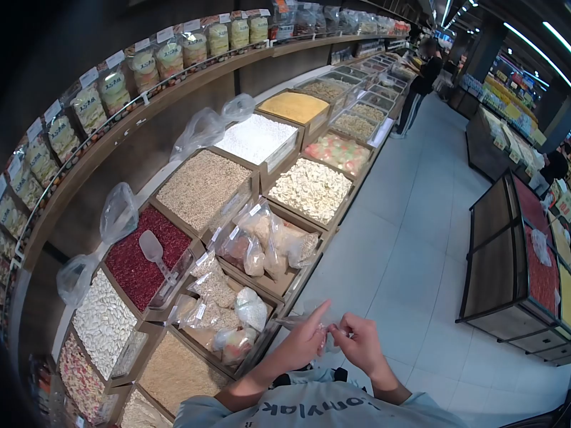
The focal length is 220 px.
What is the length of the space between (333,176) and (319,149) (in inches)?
9.41

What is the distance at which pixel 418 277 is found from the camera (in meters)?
1.704

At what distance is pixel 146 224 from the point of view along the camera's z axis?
2.364 feet

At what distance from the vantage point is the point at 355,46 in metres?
1.993

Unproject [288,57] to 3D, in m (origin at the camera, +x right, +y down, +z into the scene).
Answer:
(-0.031, -1.219, 1.380)

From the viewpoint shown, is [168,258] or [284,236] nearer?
[168,258]

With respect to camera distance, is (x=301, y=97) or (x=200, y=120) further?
(x=301, y=97)

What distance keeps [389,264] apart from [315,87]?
5.248ft

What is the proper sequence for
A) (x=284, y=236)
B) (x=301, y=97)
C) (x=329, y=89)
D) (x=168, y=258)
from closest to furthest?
(x=168, y=258), (x=284, y=236), (x=301, y=97), (x=329, y=89)

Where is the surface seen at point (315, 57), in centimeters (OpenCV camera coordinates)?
(20.4, -142.5, 159.3)

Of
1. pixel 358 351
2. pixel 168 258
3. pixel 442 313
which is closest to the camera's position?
pixel 358 351

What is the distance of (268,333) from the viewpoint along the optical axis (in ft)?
2.503

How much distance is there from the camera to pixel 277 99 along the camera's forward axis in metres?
1.132

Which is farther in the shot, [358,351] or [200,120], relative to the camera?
[200,120]

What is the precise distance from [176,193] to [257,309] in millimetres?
527

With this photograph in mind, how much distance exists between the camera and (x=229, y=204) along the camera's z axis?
788 mm

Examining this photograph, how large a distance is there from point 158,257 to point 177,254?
72 millimetres

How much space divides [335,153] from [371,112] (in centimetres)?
75.3

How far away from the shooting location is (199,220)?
2.366 feet

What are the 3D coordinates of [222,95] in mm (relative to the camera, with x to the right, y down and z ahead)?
(-357, -629, 1005)

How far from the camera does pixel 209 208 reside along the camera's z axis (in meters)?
0.744

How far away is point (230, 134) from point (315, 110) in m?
0.465

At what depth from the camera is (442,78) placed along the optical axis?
15.815 feet
